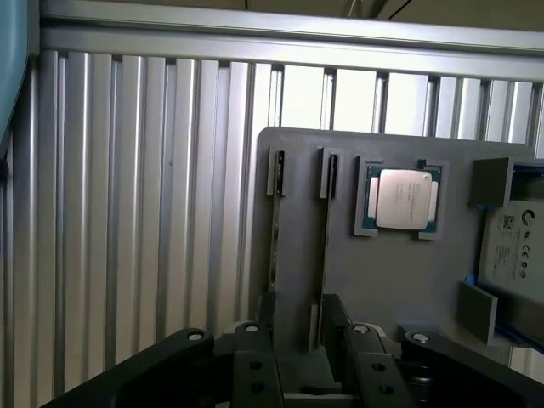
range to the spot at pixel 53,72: 25.0 cm
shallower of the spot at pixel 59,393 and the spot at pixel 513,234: the spot at pixel 513,234
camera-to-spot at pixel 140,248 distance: 26.0 cm
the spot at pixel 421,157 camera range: 24.8 cm
